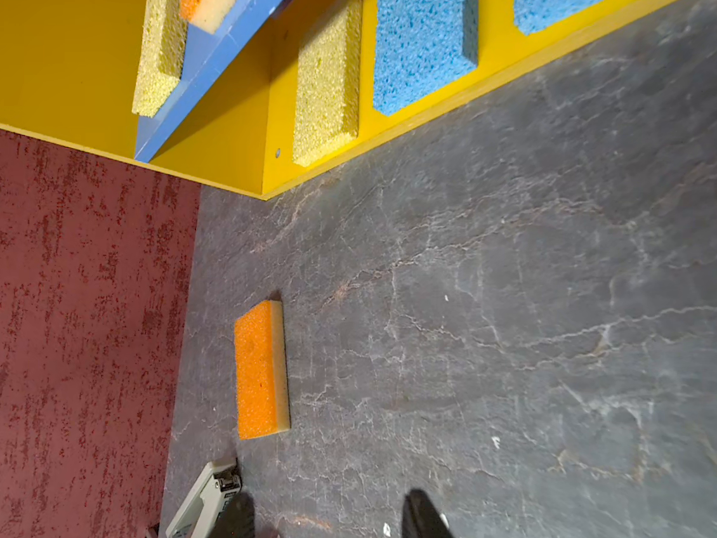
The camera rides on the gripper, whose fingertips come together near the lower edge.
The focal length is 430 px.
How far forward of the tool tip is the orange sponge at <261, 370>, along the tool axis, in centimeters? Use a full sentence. Projected onto the approach axis, the distance from the fingertips to the orange sponge at <261, 370> comes to 26.4 cm.
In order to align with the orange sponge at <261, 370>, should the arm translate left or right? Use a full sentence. Horizontally, the orange sponge at <261, 370> is offset from the gripper to the left.
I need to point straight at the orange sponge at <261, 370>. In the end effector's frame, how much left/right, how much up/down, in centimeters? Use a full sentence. In the gripper frame, pointing the fingers straight at the orange sponge at <261, 370> calls for a shift of 5.9 cm left and 16.9 cm down.
